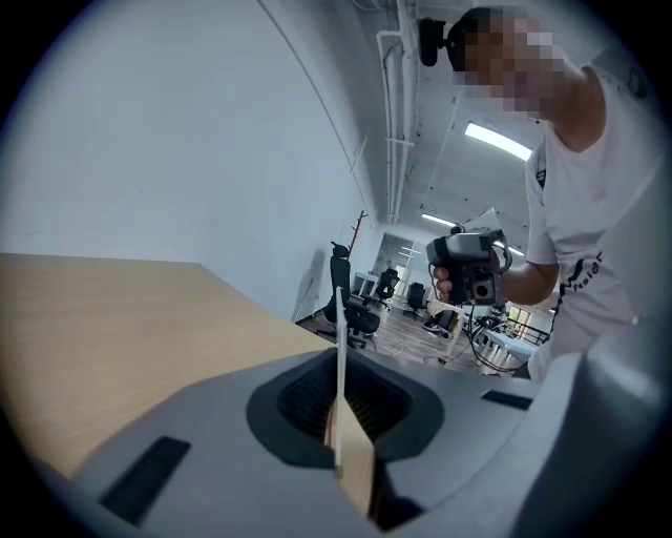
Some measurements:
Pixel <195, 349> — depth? Approximately 0.2 m.
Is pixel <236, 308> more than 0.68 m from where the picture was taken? Nope.
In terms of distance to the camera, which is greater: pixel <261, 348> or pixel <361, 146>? Pixel <361, 146>.
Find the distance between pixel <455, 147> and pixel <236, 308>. Approximately 3.8 m.
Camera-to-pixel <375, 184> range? Approximately 2.9 m.
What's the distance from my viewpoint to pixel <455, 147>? Approximately 2.0 m.
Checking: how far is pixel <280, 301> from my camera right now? Approximately 1.4 m.
